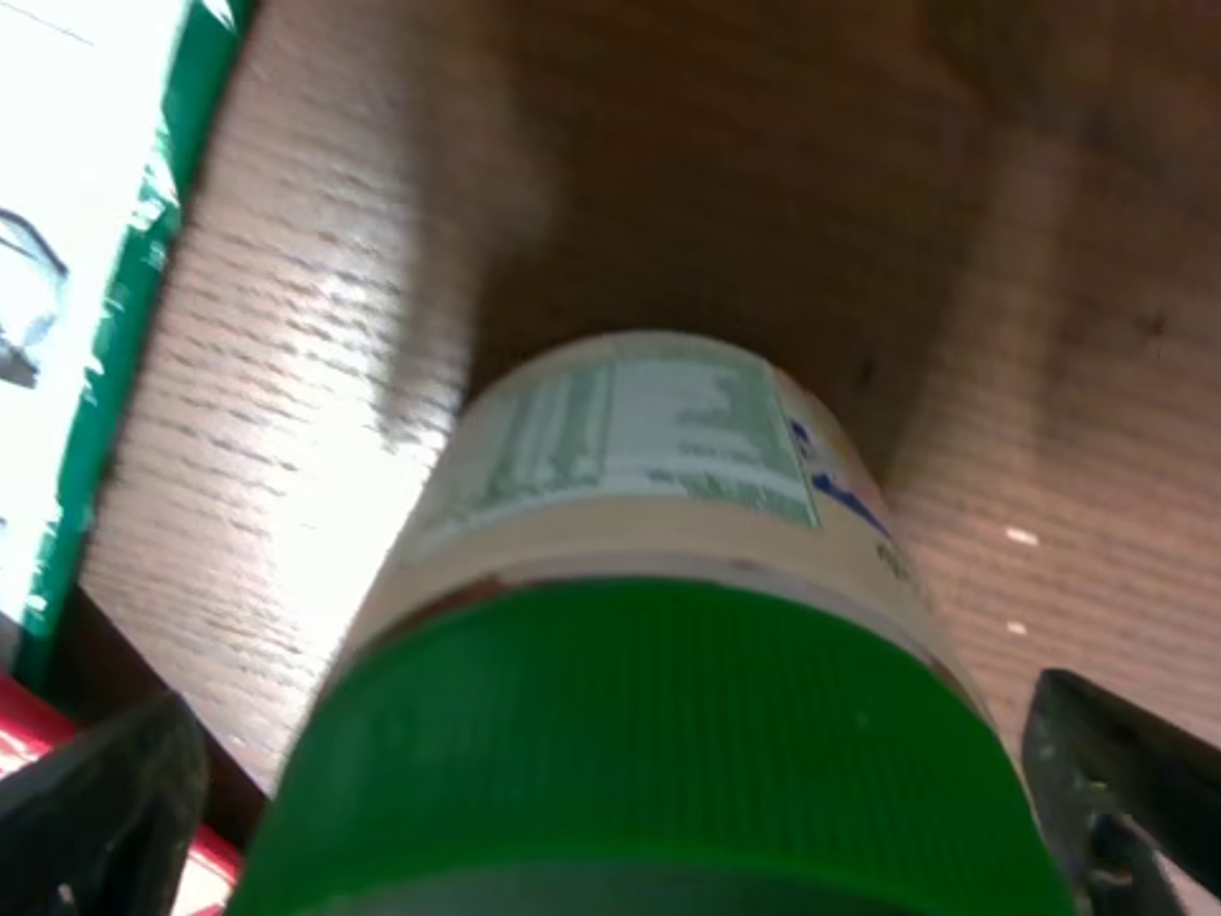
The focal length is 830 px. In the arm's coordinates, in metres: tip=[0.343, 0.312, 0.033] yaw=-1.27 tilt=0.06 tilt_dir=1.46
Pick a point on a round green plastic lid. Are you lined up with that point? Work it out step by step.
Round green plastic lid: at (662, 734)
Where the gripper would land: (610, 564)
Offset right in the image ≈ 0.007 m
Offset up in the image ≈ 0.035 m, after correcting for the viewing angle (in raw pixels, the point is below the landing spot)
Image right, in the arm's axes = (cos(yaw), sin(yaw)) = (cos(-1.27), sin(-1.27)) = (0.296, -0.955)
Image up, in the arm's axes = (-sin(yaw), cos(yaw)) = (0.955, 0.296)
Move = offset right × image right + offset up × image up = 0.007 × (0.296, -0.955) + 0.035 × (0.955, 0.296) = (0.035, 0.004) m
Goal = tip + move = (0.343, 0.312) + (0.035, 0.004) = (0.378, 0.316) m
Distance to move = √(0.035² + 0.004²) = 0.035 m
Lined up (within 0.02 m)? 0.035 ≥ 0.02, so no
